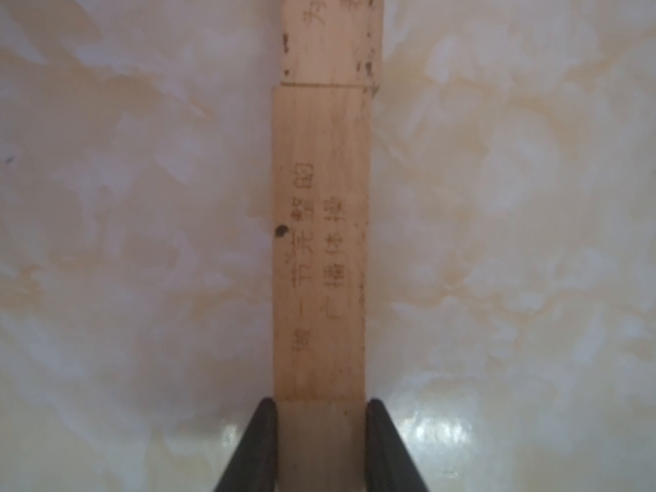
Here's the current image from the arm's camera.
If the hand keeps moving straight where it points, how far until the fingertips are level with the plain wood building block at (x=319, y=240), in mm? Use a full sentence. The approach-axis offset between the TCP and the plain wood building block at (x=319, y=240) is 7 millimetres.
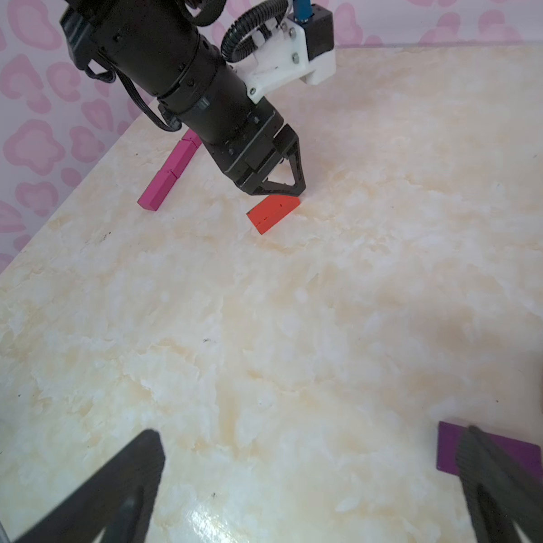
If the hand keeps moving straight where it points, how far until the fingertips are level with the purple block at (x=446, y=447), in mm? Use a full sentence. The approach-axis offset between the TCP and the purple block at (x=446, y=447) is 76 millimetres.
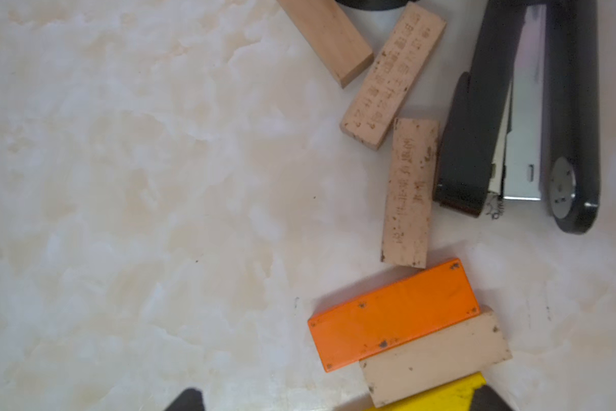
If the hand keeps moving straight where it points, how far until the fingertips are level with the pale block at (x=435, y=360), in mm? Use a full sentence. The approach-axis offset between the TCP and the pale block at (x=435, y=360) is 68 millimetres.
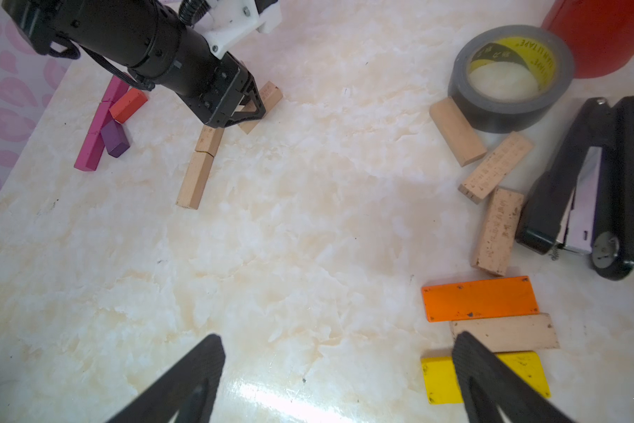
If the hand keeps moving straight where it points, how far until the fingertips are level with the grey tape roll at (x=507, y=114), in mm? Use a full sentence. The approach-axis offset between the TCP and the grey tape roll at (x=507, y=114) is 188 millimetres.
